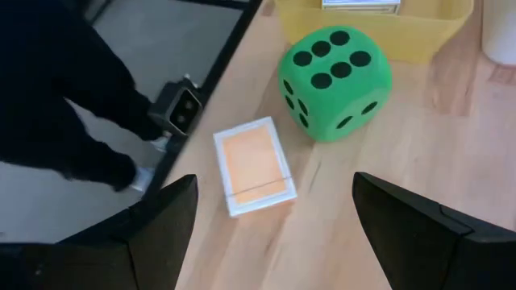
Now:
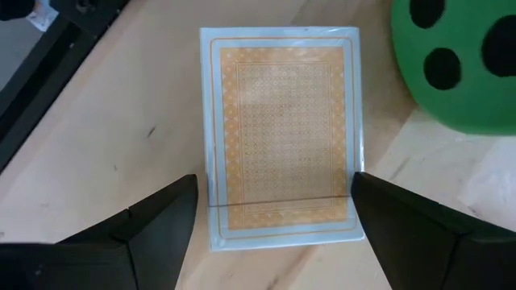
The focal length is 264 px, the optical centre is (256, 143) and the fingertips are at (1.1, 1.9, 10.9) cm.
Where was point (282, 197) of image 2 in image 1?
[256, 185]
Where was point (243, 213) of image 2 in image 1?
[242, 196]
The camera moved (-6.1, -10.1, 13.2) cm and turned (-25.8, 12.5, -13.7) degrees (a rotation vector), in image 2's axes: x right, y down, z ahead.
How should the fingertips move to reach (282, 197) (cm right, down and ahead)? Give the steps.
Same point in image 1: (256, 185)
Lens distortion: small
With the camera's turn undone = (256, 185) rotated by (25.8, -12.5, 13.7) degrees = (200, 55)
Disparity in y = 55 − 197 = -142 px
Pixels from centre = 55 − 143 = -88 px
Depth = (focal length × move down − pixels from centre × move ahead) / disparity = (264 × (-10.1) − (-88) × 13.2) / (-142) = (-2666.4 − (-1161.6)) / (-142) = -1504.8 / (-142) = 10.6 cm
Right of the camera = (x − centre x) × depth / focal length = (282 − 256) × 10.6 / 264 = 1.0 cm
Down from the camera = (y − centre y) × depth / focal length = (197 − 143) × 10.6 / 264 = 2.2 cm
From the fingertips = (right, down, depth) − fingertips = (1.0, 2.2, 10.6) − (1.1, 1.9, 10.9) = (-0.1, 0.3, -0.3) cm
Between the fingers? yes
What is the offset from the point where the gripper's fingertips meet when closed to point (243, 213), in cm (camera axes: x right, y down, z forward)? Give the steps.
Same point in image 1: (242, 196)
Lens distortion: small
With the camera's turn undone = (242, 196) rotated by (25.8, -12.5, 13.7) degrees = (183, 63)
Disparity in y = 63 − 213 = -150 px
Pixels from centre = 63 − 143 = -80 px
Depth = (focal length × move down − pixels from centre × move ahead) / disparity = (264 × (-10.1) − (-80) × 13.2) / (-150) = (-2666.4 − (-1056)) / (-150) = -1610.4 / (-150) = 10.7 cm
Right of the camera = (x − centre x) × depth / focal length = (243 − 256) × 10.7 / 264 = -0.5 cm
Down from the camera = (y − centre y) × depth / focal length = (213 − 143) × 10.7 / 264 = 2.8 cm
From the fingertips = (right, down, depth) − fingertips = (-0.5, 2.8, 10.7) − (1.1, 1.9, 10.9) = (-1.6, 0.9, -0.2) cm
Between the fingers? yes
